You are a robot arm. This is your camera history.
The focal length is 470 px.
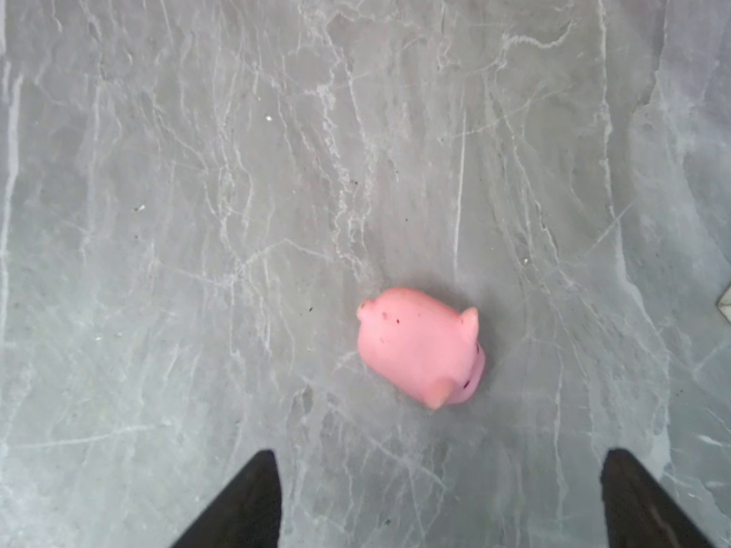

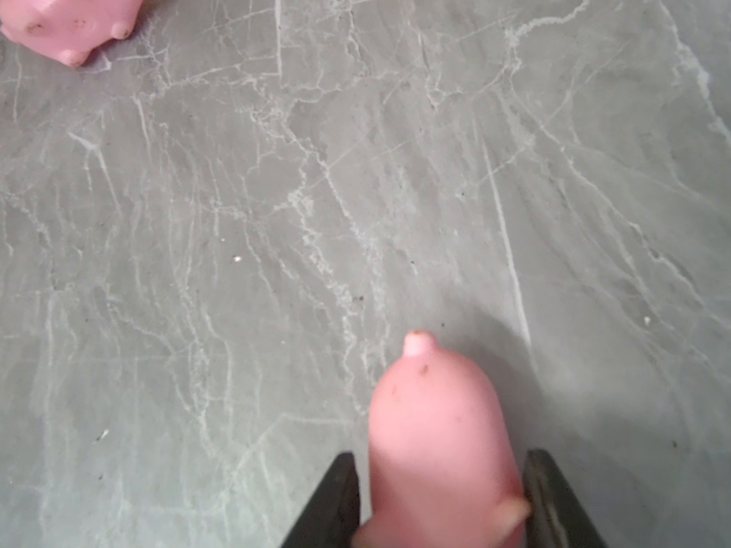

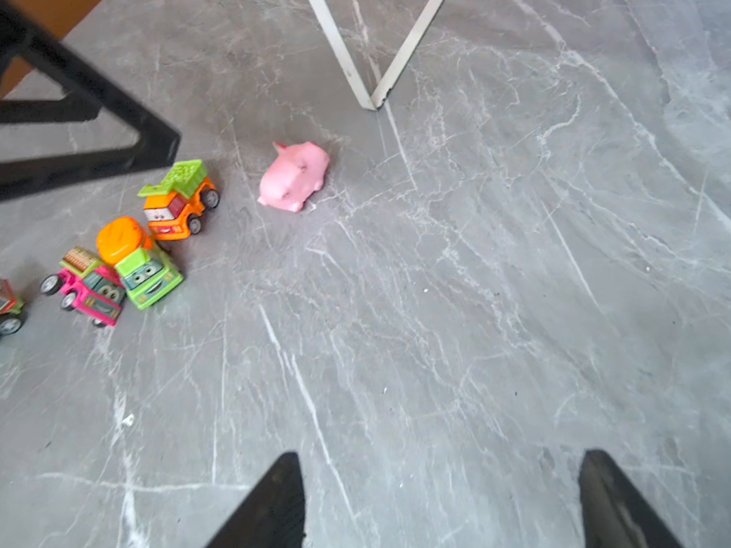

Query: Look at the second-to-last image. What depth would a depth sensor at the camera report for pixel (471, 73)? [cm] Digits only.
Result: 14.9
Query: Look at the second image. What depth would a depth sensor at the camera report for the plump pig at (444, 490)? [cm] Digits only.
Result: 9.0
